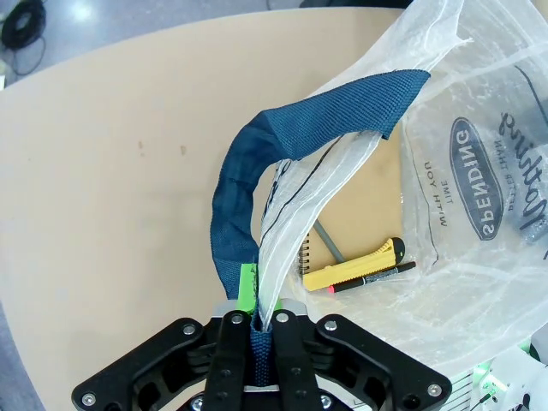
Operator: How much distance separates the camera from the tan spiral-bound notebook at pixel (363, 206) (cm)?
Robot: The camera is 40.2cm from the tan spiral-bound notebook at pixel (363, 206).
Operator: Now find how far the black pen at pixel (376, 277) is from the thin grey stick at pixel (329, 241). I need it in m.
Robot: Roughly 0.080m in a straight line.
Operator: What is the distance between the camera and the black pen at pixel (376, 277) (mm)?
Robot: Approximately 377mm.
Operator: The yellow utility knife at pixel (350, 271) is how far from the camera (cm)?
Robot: The yellow utility knife at pixel (350, 271) sits about 37.1cm away.
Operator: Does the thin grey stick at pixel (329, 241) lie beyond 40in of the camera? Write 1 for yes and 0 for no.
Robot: 0
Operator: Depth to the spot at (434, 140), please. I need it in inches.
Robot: I'd say 13.0in.
